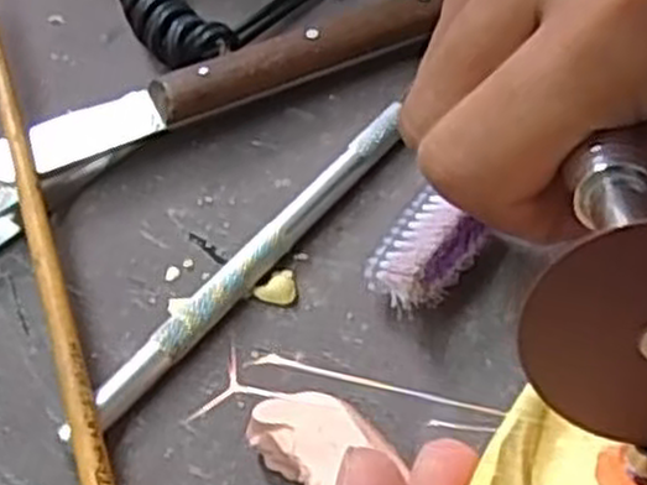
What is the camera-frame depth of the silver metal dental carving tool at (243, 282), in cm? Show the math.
Edges: (98, 409), (398, 119)
Real size parallel to the image plane ≈ 9.9 cm
Apparent size = √((398 - 98)² + (409 - 119)²) = 417 px
Focal length ≈ 960 px
Depth = focal length · real size / apparent size = 960 · 9.9 / 417 = 22.8 cm
